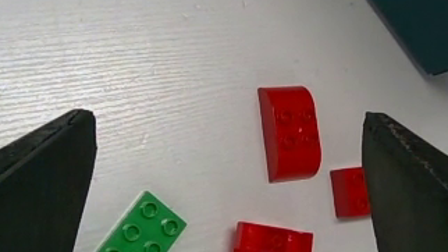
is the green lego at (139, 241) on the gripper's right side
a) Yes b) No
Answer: b
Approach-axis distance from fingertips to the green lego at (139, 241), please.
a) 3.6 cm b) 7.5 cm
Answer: a
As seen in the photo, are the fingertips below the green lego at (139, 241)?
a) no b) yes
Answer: a
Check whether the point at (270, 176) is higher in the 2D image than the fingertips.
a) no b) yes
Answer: a
